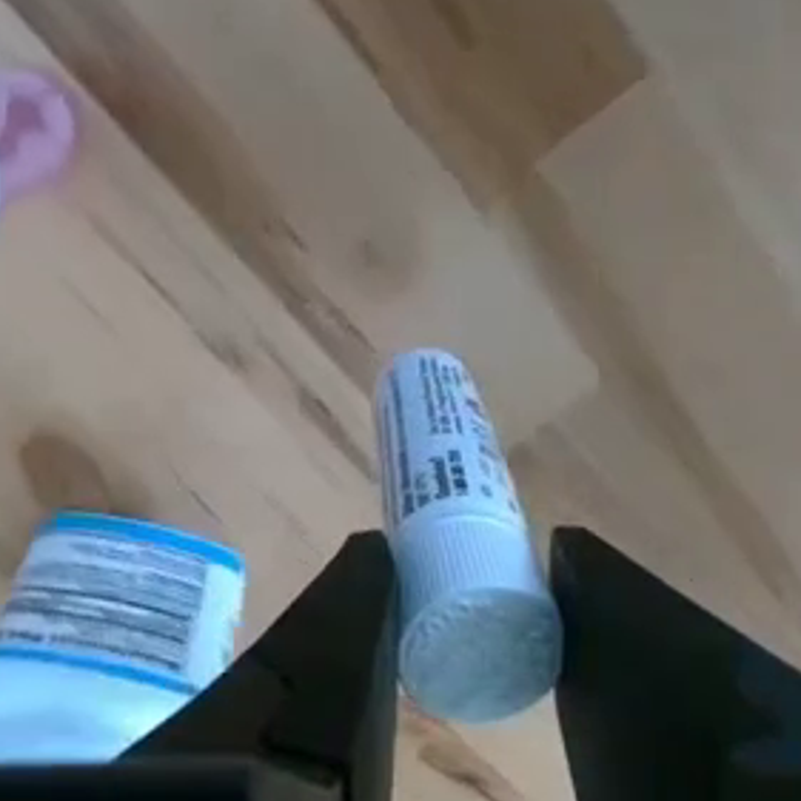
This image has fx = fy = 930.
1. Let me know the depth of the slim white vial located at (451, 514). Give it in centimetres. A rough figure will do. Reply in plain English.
Roughly 10 cm.
